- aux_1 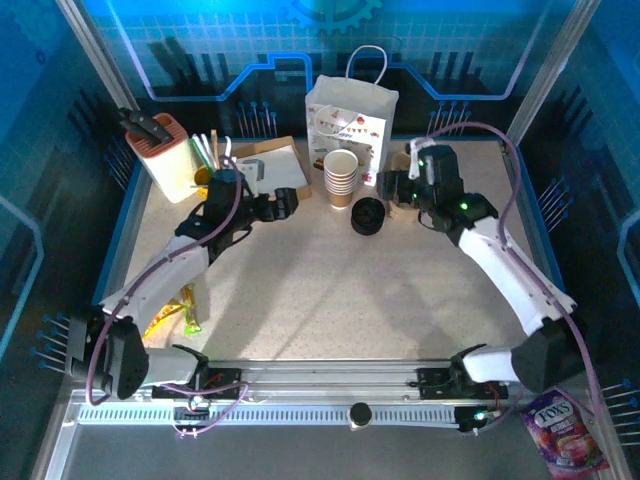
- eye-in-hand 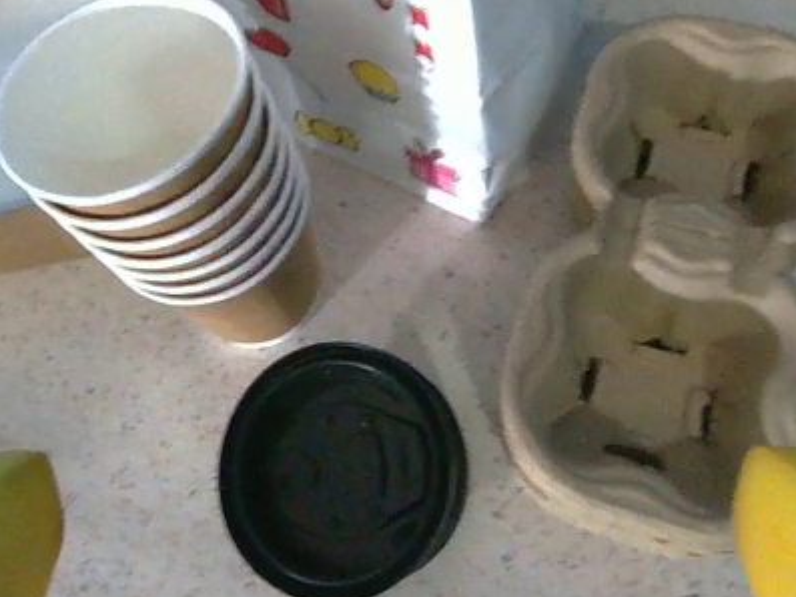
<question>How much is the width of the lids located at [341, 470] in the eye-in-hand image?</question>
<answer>3.6 in</answer>
